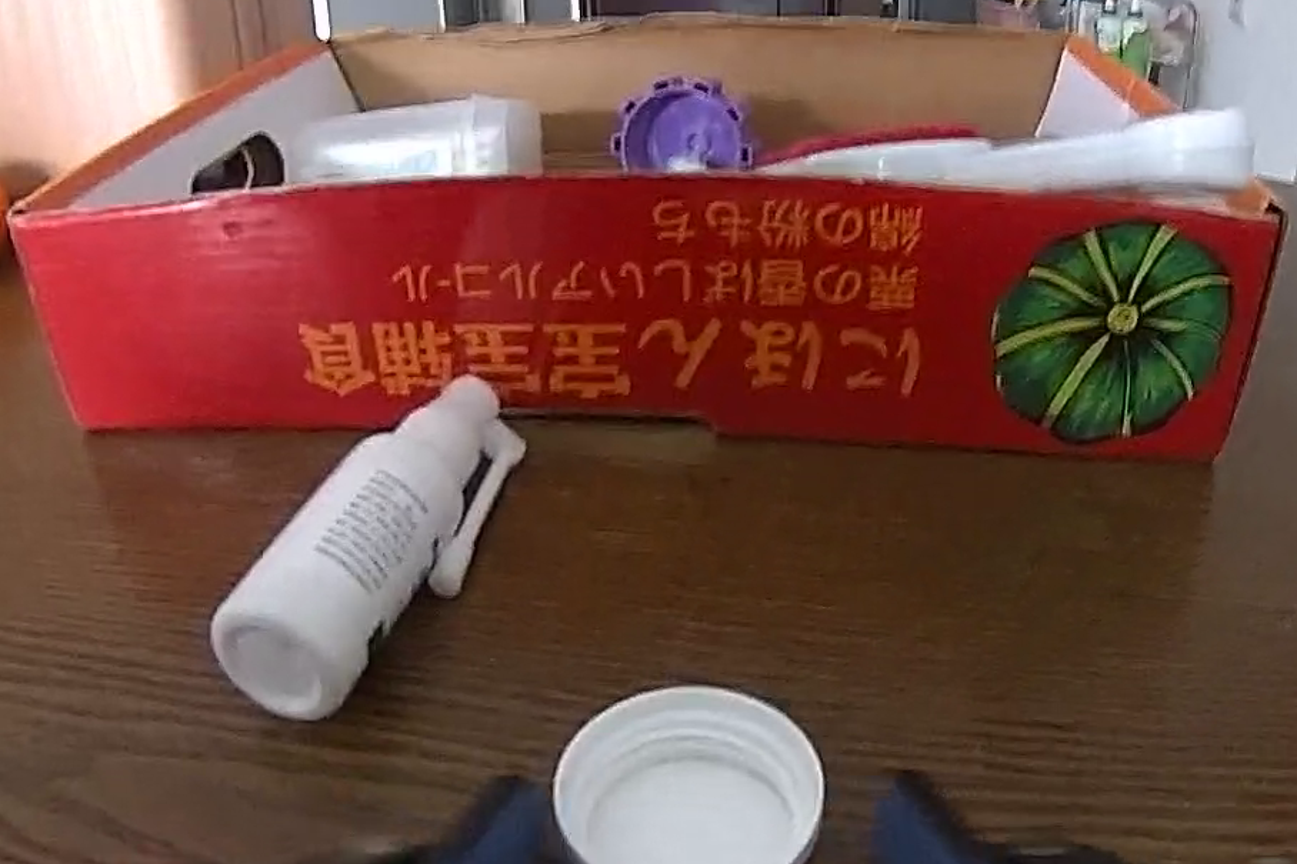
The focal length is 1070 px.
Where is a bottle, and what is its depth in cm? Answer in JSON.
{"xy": [394, 520], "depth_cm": 19.9}
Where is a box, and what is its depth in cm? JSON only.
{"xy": [799, 307], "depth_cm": 23.5}
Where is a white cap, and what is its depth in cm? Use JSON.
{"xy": [689, 799], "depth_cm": 15.9}
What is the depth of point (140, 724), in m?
0.186
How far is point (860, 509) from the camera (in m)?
0.240
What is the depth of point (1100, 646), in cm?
20.2
